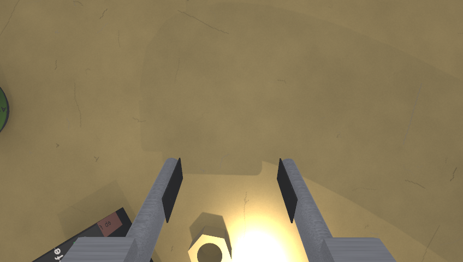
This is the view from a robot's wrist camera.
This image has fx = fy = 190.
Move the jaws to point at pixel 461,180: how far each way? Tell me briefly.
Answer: I'd say 16.8 cm right and 1.8 cm down.
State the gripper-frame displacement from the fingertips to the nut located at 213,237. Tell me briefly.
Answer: Roughly 1.1 cm left, 4.4 cm down and 1.6 cm back.
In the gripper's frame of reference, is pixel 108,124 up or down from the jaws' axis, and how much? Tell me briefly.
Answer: About 1.6 cm up.
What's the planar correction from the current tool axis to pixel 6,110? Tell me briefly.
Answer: I'd say 16.4 cm left and 2.7 cm up.
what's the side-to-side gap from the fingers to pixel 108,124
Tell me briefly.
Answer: Just about 9.2 cm left.
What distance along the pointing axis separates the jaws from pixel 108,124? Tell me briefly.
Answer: Something like 3.3 cm.
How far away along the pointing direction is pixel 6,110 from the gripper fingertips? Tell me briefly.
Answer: That'd be 3.4 cm.
